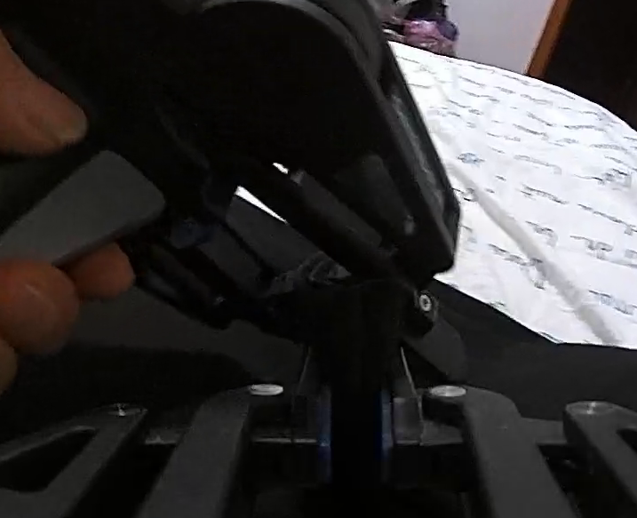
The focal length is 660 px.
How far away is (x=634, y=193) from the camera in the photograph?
1.530 ft

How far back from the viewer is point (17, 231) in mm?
132

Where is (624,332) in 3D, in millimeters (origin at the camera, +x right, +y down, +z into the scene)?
(145, 37, 292)

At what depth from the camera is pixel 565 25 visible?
8.897 ft

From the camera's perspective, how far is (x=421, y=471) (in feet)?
0.315

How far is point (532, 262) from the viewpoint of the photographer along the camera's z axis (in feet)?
1.132

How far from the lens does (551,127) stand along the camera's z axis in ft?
2.090

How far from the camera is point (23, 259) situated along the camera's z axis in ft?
0.430

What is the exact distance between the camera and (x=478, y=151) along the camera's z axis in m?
0.482

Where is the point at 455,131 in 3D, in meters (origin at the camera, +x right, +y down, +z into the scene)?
(0.109, -0.102, 0.513)

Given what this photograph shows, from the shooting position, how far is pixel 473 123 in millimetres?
573

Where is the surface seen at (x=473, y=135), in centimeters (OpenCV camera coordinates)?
(12.5, -10.0, 52.0)

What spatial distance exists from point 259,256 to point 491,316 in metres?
0.116
